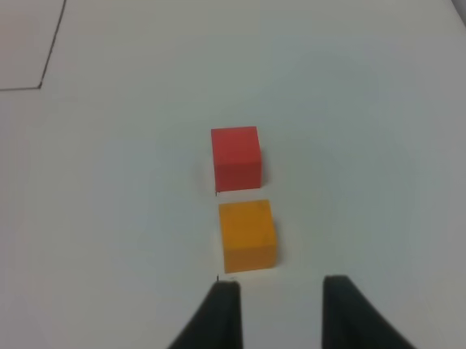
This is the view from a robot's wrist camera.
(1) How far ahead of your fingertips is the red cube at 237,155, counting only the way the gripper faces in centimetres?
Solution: Close to 28.1 centimeters.
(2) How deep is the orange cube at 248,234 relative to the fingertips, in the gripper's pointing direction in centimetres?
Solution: Estimated 21.8 centimeters.
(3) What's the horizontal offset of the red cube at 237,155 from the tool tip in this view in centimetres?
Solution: About 1.4 centimeters left, I think.
